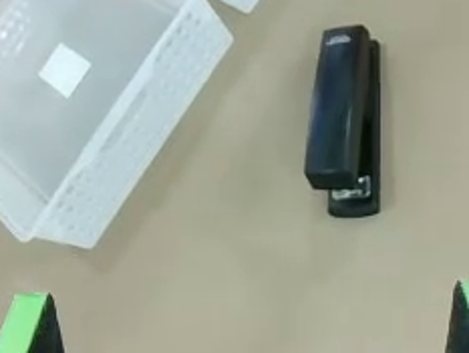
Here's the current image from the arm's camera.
Operator: Estimate depth: the black stapler @ (x=345, y=120). Answer in centimeters. Roughly is fine.
Robot: About 42 cm.
Operator: Estimate the actual length of the black stapler @ (x=345, y=120). Answer in centimeters. Roughly is fine.
Robot: About 12 cm.
